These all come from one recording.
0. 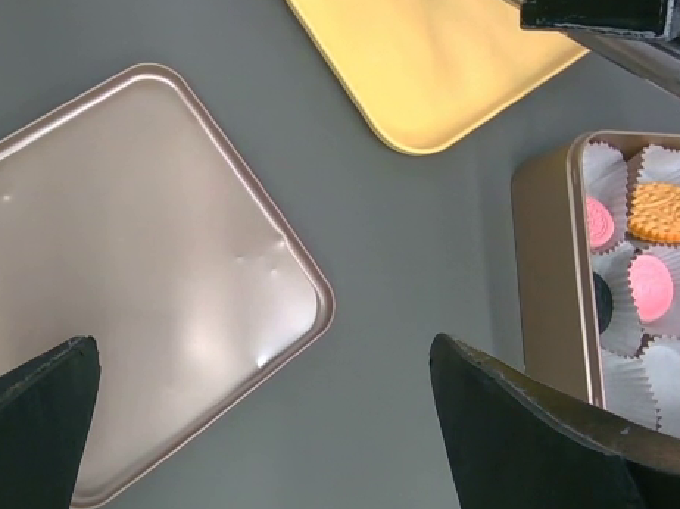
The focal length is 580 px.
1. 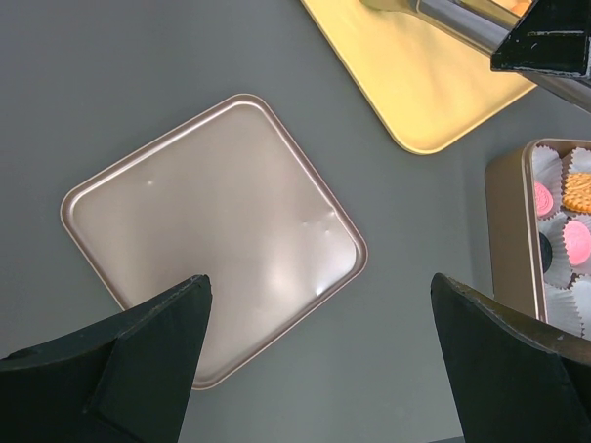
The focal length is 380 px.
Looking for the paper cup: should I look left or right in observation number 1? Right.
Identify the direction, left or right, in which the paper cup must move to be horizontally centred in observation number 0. Left.
